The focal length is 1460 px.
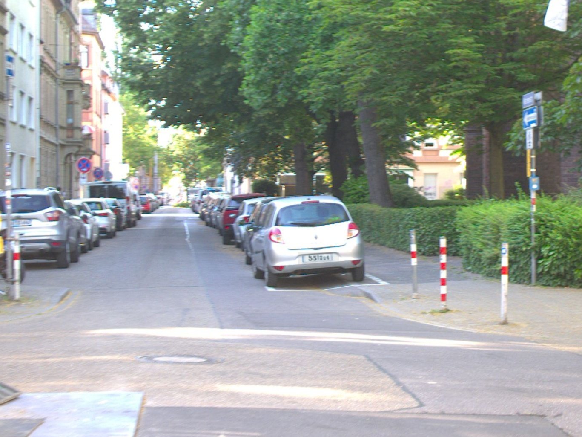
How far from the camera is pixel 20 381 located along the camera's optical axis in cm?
1106

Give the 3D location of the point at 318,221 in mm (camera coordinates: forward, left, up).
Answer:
(24261, -461, -56)

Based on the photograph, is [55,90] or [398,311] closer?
[398,311]

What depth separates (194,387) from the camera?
1069 cm

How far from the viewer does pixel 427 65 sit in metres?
32.0

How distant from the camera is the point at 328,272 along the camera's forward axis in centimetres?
2479

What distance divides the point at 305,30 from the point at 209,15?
1563cm

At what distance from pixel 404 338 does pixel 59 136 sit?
199ft

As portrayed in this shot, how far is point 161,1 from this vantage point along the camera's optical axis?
60.4 metres

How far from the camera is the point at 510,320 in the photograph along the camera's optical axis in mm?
18052

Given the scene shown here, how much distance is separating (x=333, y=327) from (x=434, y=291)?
5.07 metres

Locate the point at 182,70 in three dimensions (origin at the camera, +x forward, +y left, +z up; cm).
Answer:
(5454, 407, 547)

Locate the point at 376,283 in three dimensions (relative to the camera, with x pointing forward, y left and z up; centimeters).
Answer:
(2382, -139, -105)

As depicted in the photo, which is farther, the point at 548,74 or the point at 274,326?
the point at 548,74

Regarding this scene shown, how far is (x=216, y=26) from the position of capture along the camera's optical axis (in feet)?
168

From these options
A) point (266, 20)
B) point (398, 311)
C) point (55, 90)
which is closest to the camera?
point (398, 311)

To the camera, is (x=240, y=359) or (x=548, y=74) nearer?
(x=240, y=359)

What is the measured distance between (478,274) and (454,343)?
10.2m

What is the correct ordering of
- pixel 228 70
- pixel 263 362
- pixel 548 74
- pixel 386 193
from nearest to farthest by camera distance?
pixel 263 362 → pixel 548 74 → pixel 386 193 → pixel 228 70

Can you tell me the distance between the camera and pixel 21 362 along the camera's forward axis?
1244 centimetres

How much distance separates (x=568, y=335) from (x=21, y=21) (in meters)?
43.4

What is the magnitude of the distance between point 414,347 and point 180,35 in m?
39.3

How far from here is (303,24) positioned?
39.6m
